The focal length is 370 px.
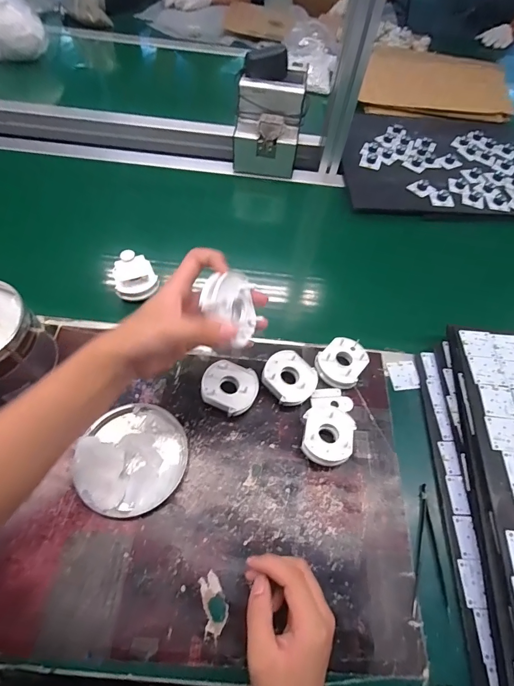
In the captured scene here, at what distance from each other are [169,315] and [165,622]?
0.307m

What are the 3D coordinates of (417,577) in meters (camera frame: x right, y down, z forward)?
(0.175, 0.256, 0.401)

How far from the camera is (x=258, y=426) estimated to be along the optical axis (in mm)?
479

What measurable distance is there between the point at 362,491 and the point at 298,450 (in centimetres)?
9.0

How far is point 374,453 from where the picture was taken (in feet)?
1.539

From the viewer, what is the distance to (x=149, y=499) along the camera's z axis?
42.3 centimetres

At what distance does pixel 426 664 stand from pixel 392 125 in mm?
1000

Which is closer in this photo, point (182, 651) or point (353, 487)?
point (182, 651)

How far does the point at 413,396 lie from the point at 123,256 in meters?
0.479

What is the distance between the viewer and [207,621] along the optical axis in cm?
37.0

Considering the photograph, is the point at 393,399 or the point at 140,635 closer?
the point at 140,635

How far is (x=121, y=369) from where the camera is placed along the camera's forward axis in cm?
34.4

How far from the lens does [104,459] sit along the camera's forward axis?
43.5 cm

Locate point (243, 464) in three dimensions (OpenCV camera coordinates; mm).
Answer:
(-16, 150, 451)

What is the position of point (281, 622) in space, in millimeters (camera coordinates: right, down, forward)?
(23, 260, 342)

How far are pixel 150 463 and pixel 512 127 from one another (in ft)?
3.702

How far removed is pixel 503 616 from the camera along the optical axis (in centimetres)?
35.9

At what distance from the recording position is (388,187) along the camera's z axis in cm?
75.4

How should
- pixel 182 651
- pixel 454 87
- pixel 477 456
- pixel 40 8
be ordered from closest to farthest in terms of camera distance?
pixel 182 651 < pixel 477 456 < pixel 454 87 < pixel 40 8

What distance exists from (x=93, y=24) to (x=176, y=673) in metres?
1.558

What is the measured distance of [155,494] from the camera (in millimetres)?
427

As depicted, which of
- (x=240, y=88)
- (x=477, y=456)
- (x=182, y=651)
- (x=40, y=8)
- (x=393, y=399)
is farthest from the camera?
(x=40, y=8)
